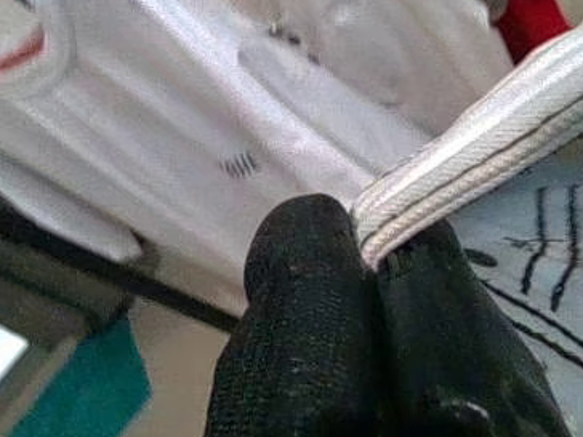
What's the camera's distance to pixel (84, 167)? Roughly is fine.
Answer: 22in
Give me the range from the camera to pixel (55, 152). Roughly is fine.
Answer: 22in
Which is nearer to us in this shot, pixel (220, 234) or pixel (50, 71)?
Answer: pixel (50, 71)
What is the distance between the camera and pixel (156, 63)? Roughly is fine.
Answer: 16in
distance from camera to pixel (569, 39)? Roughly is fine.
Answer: 3in
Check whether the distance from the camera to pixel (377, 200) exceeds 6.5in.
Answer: no
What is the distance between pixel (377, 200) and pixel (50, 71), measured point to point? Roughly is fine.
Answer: 17in
